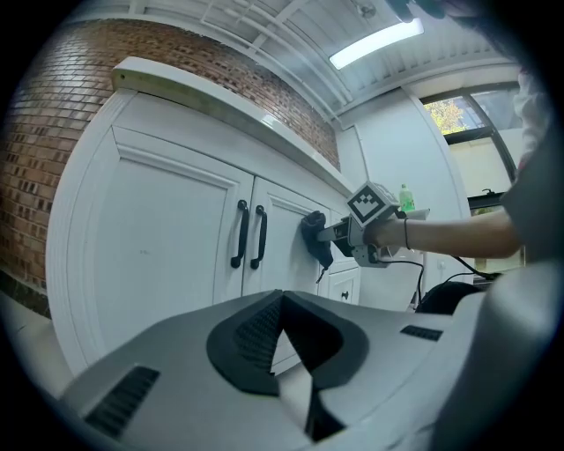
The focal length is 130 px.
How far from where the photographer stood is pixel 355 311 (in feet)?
0.219

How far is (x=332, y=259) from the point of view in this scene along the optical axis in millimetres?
328

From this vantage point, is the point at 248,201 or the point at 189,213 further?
the point at 248,201

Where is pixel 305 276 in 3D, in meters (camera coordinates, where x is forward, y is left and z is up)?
(0.350, -0.069, -0.148)

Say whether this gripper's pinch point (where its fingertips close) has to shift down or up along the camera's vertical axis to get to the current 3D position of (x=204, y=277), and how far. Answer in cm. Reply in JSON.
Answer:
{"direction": "down", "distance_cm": 3.9}

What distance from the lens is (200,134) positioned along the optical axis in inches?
8.07

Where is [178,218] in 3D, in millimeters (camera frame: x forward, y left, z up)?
(180, 160, 7)

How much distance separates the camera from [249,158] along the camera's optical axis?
0.905 feet

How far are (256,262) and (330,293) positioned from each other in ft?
1.055

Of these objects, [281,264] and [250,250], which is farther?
[281,264]

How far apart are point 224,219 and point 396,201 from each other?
0.318 meters

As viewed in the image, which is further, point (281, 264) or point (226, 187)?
point (281, 264)

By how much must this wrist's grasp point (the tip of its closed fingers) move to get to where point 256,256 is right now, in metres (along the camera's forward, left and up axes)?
(0.147, 0.056, -0.014)

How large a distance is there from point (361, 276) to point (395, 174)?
136.4 cm

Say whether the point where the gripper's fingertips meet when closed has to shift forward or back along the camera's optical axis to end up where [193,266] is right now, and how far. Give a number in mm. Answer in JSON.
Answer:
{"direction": "forward", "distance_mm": 77}

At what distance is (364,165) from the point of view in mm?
1616

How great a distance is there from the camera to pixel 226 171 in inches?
9.44

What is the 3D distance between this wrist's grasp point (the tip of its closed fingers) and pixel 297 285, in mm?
245

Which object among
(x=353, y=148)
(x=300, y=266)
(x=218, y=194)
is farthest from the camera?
(x=353, y=148)

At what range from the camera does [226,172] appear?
0.786 ft

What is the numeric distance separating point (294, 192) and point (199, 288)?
312mm

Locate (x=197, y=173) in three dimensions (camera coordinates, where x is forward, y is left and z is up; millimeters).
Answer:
(203, 144, 87)

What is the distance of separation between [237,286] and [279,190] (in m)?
0.233

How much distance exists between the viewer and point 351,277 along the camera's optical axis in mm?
537

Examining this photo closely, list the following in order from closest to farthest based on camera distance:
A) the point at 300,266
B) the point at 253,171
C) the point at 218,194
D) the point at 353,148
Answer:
the point at 218,194, the point at 253,171, the point at 300,266, the point at 353,148

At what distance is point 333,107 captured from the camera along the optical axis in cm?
187.2

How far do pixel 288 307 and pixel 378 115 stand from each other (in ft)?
8.747
